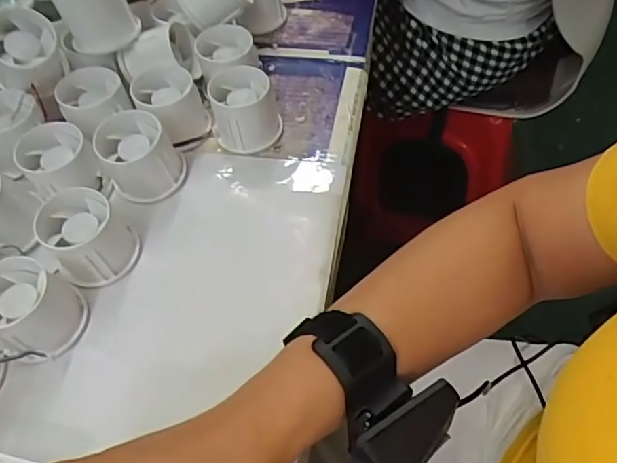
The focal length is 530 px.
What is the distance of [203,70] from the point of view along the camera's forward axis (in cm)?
47.5

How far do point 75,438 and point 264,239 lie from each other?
0.589ft

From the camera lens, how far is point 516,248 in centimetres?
31.2

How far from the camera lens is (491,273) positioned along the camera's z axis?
12.40 inches

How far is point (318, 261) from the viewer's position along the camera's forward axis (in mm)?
390

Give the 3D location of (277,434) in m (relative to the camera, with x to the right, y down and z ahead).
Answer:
(-0.014, 0.093, 0.244)

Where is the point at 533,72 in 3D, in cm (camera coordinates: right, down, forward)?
(35.5, -25.1, 81.7)

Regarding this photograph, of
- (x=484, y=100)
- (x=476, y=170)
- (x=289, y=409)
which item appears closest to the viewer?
(x=289, y=409)

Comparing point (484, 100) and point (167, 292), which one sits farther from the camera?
point (484, 100)

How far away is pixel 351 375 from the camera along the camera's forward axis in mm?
265

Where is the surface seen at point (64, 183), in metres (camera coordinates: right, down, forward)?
(-0.182, -0.036, 0.413)

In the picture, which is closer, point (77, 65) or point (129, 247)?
point (129, 247)

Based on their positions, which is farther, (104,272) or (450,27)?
(450,27)

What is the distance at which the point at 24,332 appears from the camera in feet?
1.136

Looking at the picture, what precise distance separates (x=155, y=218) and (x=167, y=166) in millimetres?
42

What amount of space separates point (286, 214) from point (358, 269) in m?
0.730

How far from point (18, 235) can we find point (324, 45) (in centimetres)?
32.2

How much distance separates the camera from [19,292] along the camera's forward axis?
1.180 ft

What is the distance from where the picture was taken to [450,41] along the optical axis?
2.377 ft

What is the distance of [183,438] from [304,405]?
56mm

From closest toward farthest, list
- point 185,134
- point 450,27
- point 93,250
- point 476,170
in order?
point 93,250 < point 185,134 < point 450,27 < point 476,170

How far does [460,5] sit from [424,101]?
14.6 centimetres

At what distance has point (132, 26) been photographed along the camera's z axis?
46.4 cm
